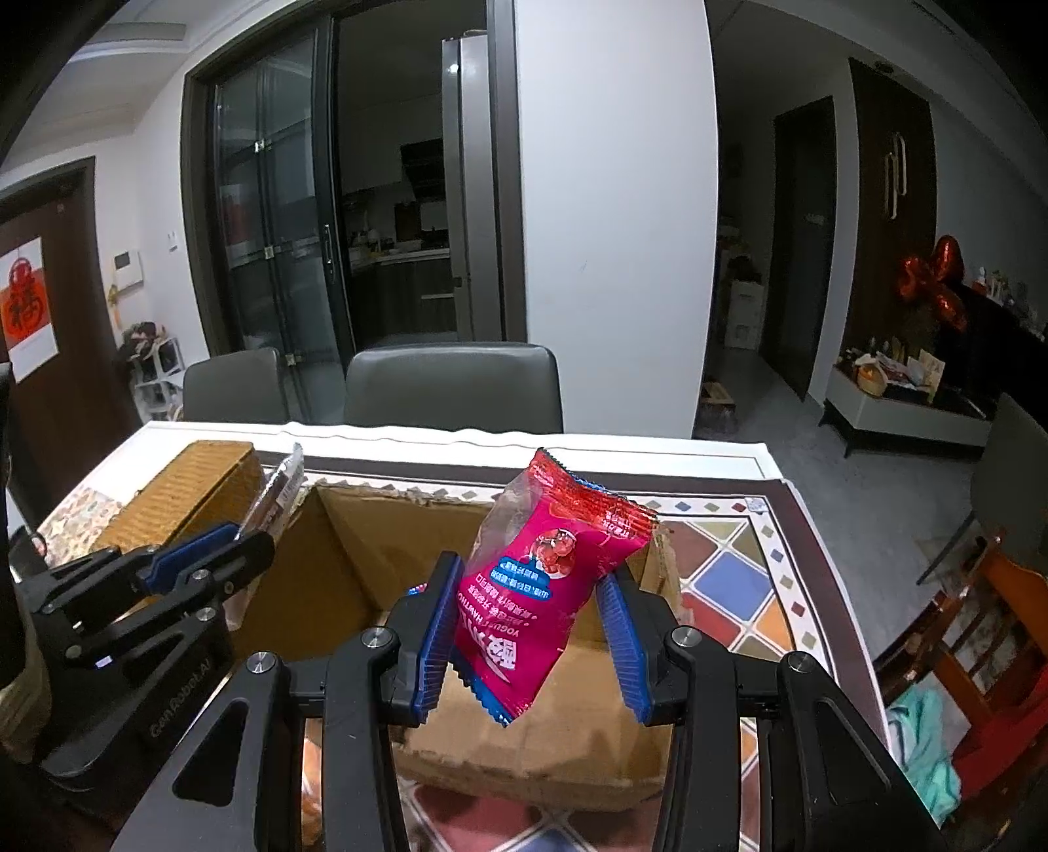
Question: If the pink hawthorn snack packet were pushed to the cardboard box seen at (354,558), would it move closer to the viewer or farther from the viewer?
A) closer
B) farther
Answer: B) farther

Question: Does the pink hawthorn snack packet have a width smaller than 5 cm?
A) Yes
B) No
Answer: A) Yes

Question: Compared to the pink hawthorn snack packet, does the cardboard box seen at (354,558) lie to the left or the right in this wrist-camera image?
A) right
B) left
Answer: B) left

